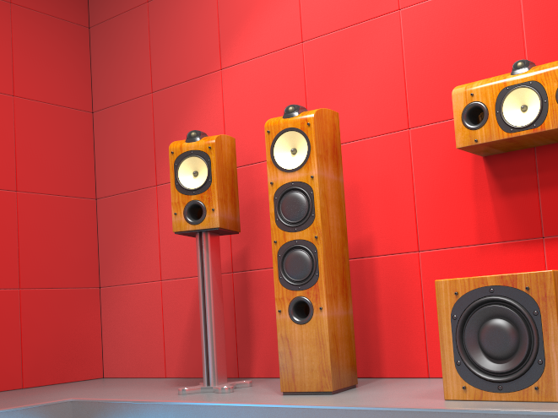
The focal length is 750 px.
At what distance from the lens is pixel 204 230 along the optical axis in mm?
2980

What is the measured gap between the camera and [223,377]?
301 centimetres

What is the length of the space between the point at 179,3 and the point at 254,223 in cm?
127

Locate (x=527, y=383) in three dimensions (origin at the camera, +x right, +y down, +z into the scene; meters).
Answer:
(0.69, 0.49, 2.05)

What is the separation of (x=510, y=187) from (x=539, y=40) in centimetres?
54

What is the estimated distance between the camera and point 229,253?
3603 millimetres

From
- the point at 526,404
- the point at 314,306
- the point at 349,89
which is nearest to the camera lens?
the point at 526,404

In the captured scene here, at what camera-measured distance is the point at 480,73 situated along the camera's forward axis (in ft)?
9.40

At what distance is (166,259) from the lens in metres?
3.87

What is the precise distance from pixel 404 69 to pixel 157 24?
1.56 meters

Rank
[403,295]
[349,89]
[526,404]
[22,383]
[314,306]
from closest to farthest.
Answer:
[526,404]
[314,306]
[403,295]
[349,89]
[22,383]

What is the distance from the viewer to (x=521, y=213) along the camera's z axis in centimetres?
272

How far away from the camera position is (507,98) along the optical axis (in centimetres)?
255

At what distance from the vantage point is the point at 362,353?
122 inches

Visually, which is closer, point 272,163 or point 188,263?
point 272,163

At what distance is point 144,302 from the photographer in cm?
395

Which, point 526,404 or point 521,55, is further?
point 521,55

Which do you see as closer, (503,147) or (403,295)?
(503,147)

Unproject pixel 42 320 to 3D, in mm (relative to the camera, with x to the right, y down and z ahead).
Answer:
(-1223, 578, 3880)

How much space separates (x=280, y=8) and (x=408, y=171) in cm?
105

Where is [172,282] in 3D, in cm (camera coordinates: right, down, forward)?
(-54, 38, 383)

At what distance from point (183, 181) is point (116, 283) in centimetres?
130

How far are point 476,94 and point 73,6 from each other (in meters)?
2.63
